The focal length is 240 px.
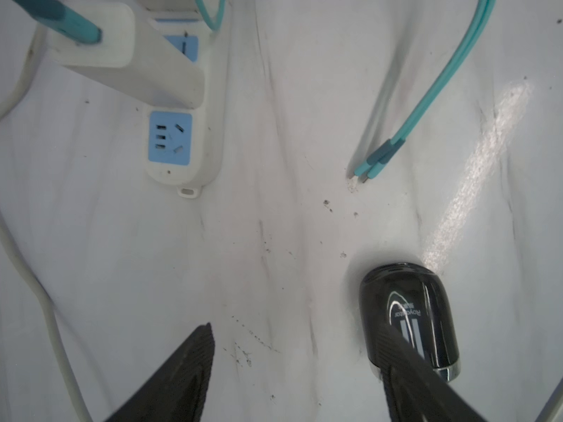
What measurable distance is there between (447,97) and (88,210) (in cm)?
30.8

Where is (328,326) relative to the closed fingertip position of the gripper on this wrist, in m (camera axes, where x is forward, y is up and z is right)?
(0.091, -0.037, 0.032)

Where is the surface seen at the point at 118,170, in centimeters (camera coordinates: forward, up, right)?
(21.9, 3.4, -14.3)

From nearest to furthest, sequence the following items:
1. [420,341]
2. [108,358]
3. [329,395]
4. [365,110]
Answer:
[420,341]
[365,110]
[329,395]
[108,358]

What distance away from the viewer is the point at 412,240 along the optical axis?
0.166 meters

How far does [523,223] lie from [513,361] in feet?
0.303

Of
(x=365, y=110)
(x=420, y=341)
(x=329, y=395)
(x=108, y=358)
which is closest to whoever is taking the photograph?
(x=420, y=341)

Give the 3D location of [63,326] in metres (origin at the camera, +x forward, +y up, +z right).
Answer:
(0.252, -0.106, -0.214)

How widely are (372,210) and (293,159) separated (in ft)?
0.227

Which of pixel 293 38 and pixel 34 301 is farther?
pixel 34 301

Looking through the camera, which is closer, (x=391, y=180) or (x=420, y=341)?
(x=420, y=341)

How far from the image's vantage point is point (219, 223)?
0.200 metres

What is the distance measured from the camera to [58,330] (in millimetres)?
253

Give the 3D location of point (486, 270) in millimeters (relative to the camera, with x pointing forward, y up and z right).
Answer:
(157, -39, 143)

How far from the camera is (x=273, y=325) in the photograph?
0.198m

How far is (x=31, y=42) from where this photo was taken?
22.7 cm

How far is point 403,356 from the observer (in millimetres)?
74

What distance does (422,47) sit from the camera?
152 mm

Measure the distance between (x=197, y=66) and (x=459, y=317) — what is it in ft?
0.799

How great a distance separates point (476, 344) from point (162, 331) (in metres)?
0.256

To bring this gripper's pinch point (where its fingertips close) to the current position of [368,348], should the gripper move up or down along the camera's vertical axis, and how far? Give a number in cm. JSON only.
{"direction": "down", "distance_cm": 3.8}

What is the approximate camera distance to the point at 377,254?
0.173m

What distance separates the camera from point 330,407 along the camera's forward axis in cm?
19.4

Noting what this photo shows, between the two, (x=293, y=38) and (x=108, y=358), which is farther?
(x=108, y=358)

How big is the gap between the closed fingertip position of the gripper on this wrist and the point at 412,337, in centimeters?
9.4

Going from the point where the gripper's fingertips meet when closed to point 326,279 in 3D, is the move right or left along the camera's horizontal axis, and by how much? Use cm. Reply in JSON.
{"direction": "right", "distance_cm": 2.9}

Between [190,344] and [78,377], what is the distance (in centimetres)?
26.6
